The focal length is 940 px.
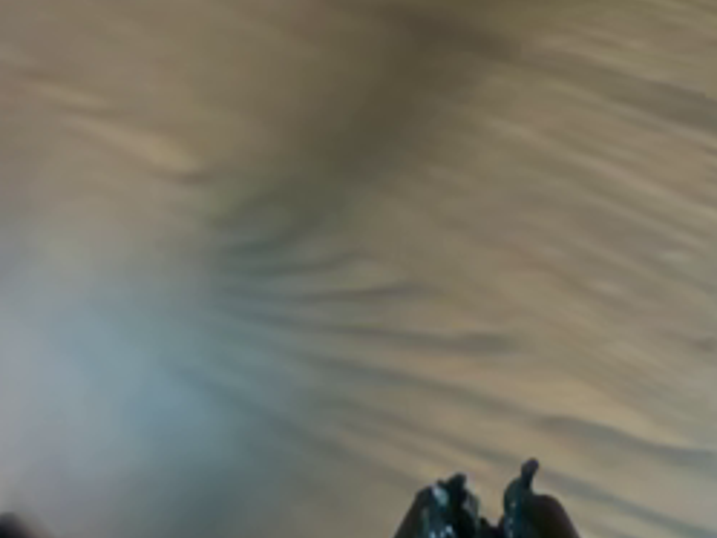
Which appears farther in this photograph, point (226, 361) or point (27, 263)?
point (27, 263)

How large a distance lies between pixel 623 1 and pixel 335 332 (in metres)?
0.159

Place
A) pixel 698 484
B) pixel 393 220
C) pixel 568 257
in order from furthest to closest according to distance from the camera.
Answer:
pixel 393 220 > pixel 568 257 > pixel 698 484

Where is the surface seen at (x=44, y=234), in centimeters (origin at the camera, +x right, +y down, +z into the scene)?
(-15.8, -1.9, 51.3)

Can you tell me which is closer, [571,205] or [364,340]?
[571,205]

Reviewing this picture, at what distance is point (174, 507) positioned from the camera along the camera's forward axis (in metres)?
0.410

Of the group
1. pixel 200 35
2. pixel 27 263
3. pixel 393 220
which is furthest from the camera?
pixel 27 263

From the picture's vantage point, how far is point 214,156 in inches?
16.57

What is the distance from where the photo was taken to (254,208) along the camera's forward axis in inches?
15.64

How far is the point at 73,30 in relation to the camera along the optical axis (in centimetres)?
52.2

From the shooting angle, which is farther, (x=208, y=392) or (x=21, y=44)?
(x=21, y=44)

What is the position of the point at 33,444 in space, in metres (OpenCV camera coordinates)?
(-0.155, 0.084, 0.494)

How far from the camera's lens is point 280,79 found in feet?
1.298

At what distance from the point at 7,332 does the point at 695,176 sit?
0.390m

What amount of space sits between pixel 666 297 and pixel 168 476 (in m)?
0.239

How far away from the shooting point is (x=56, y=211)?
0.509 meters

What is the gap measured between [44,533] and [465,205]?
280mm

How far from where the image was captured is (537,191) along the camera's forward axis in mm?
297

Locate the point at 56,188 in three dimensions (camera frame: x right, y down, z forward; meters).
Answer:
(-0.153, -0.043, 0.512)

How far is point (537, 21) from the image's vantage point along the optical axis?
305 mm

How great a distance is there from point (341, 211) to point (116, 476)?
170mm

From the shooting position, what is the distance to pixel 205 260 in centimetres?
41.5

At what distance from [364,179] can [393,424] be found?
0.298ft
